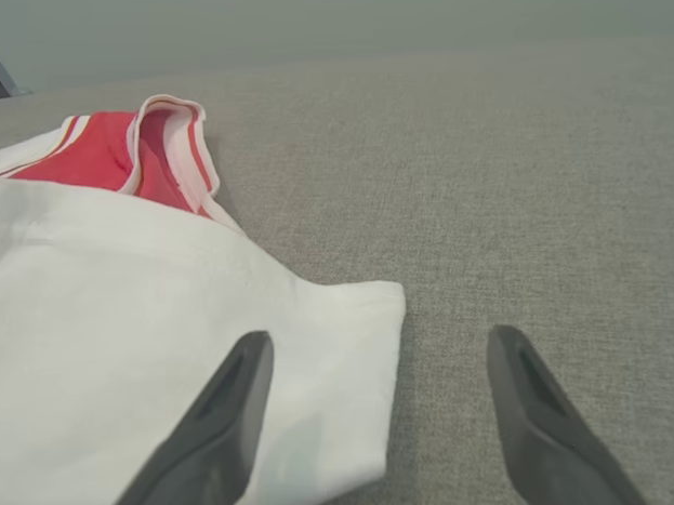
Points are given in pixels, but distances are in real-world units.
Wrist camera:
<question>What distance separates point 610,480 from point 243,103?</question>
<answer>It comes to 0.284 metres.</answer>
<question>Looking at this photo, what's the depth of point 456,388?</question>
<answer>About 0.145 metres from the camera.</answer>
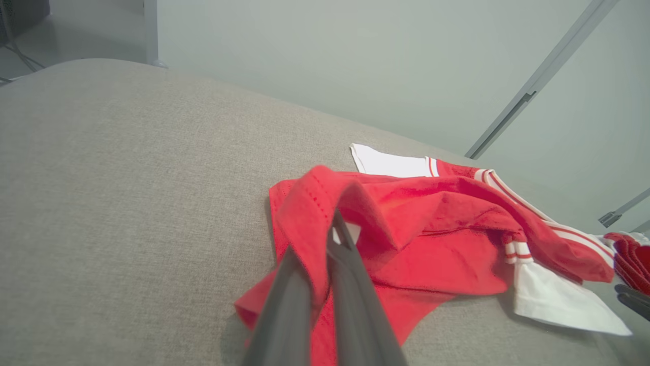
<question>What distance separates point 563,166 from point 54,277?</question>
<answer>It comes to 1.217 metres.</answer>
<question>Looking at this photo, what's the depth of point 535,55?</question>
<answer>About 0.606 metres from the camera.</answer>
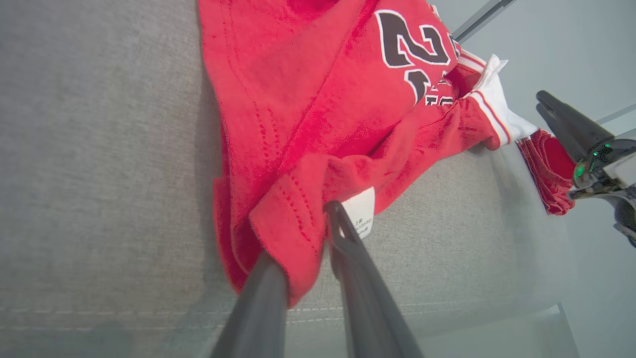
<question>What distance separates point 223,123 from point 532,74?</question>
<answer>It comes to 1.104 metres.</answer>
<question>Looking at this photo, what's the depth of point 486,309?</question>
<answer>About 0.218 metres from the camera.</answer>
